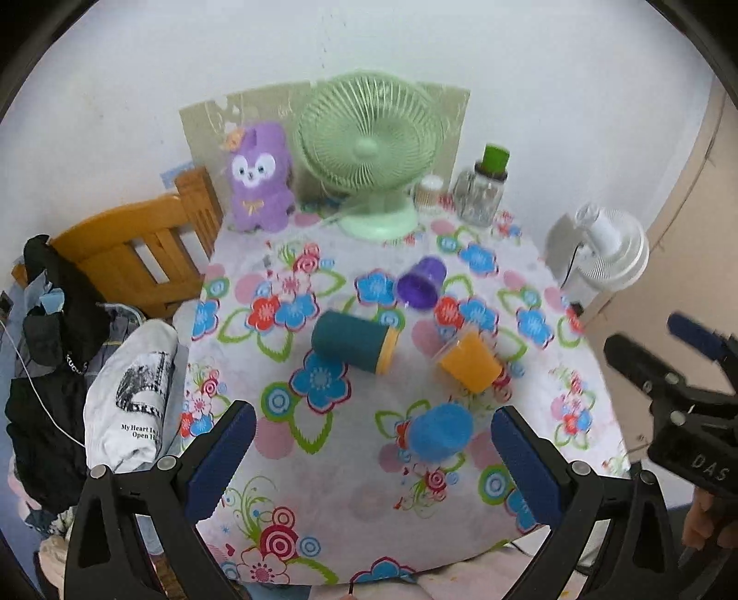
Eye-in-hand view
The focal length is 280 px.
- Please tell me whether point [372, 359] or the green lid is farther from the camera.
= green lid
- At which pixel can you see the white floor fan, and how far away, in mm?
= [600, 249], 630 millimeters
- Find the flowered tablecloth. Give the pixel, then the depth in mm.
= [351, 485], 310 millimeters
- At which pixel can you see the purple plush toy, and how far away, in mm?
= [261, 178], 458 millimeters
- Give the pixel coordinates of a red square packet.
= No red square packet in view.
